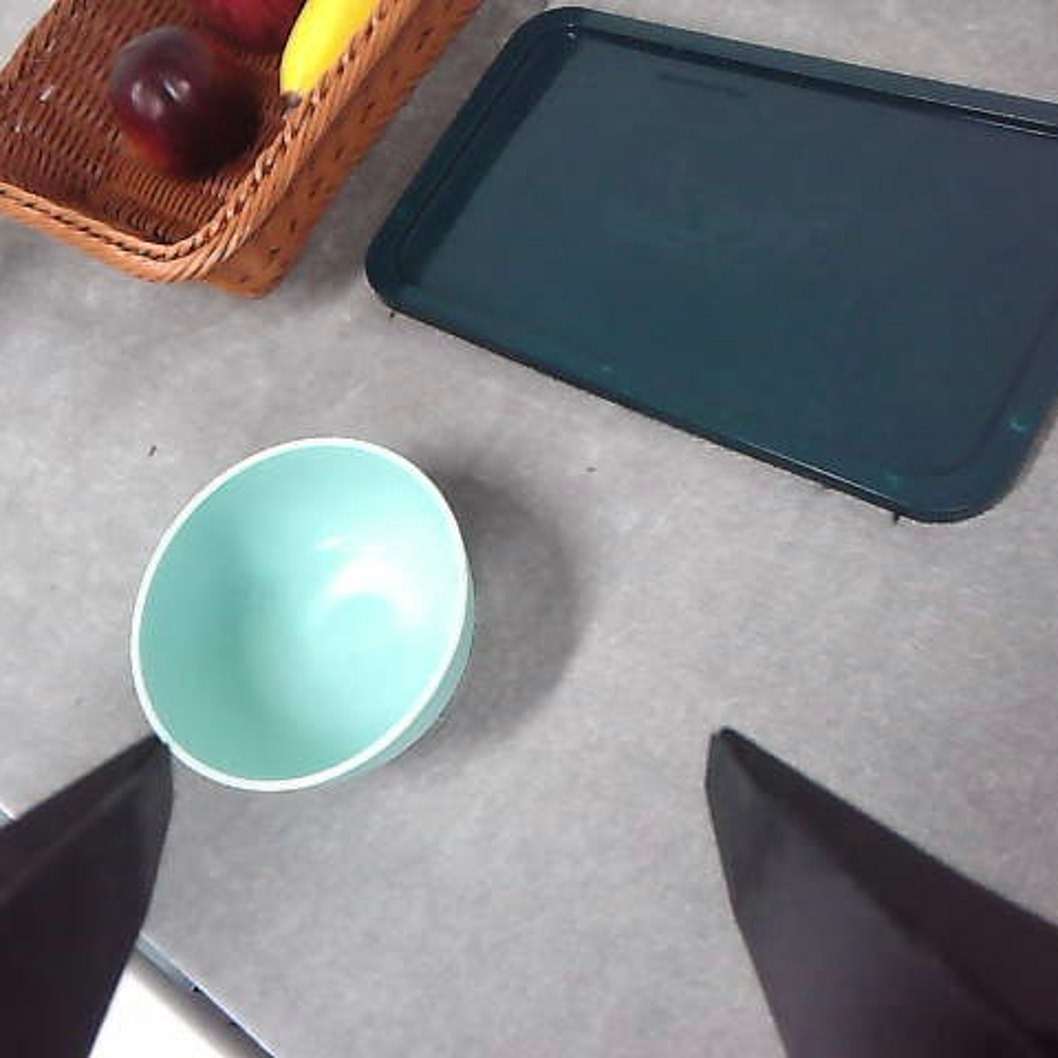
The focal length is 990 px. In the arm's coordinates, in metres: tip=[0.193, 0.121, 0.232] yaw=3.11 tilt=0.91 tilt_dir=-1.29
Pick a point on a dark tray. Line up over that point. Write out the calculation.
Dark tray: at (752, 245)
Spot straight below the gripper: (689, 931)
Offset right in the image ≈ 0.051 m
Offset up in the image ≈ 0.238 m
Image right, in the arm's axes = (cos(yaw), sin(yaw)) = (cos(3.11), sin(3.11)) = (-1.000, 0.032)
Image up, in the arm's axes = (-sin(yaw), cos(yaw)) = (-0.032, -1.000)
Move = offset right × image right + offset up × image up = 0.051 × (-1.000, 0.032) + 0.238 × (-0.032, -1.000) = (-0.059, -0.236) m
New position = tip + move = (0.193, 0.121) + (-0.059, -0.236) = (0.134, -0.115) m
Length of the move = √((-0.059)² + (-0.236)²) = 0.243 m
Lined up before the move (within 0.02 m)? 0.243 ≥ 0.02, so no
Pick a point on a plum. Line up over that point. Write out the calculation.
Plum: at (181, 100)
Spot straight below the gripper: (689, 931)
Offset right in the image ≈ -0.175 m
Offset up in the image ≈ 0.339 m
Image right, in the arm's axes = (cos(yaw), sin(yaw)) = (cos(3.11), sin(3.11)) = (-1.000, 0.032)
Image up, in the arm's axes = (-sin(yaw), cos(yaw)) = (-0.032, -1.000)
Move = offset right × image right + offset up × image up = -0.175 × (-1.000, 0.032) + 0.339 × (-0.032, -1.000) = (0.164, -0.345) m
New position = tip + move = (0.193, 0.121) + (0.164, -0.345) = (0.357, -0.224) m
Length of the move = √(0.164² + (-0.345)²) = 0.382 m
Lined up before the move (within 0.02 m)? 0.382 ≥ 0.02, so no
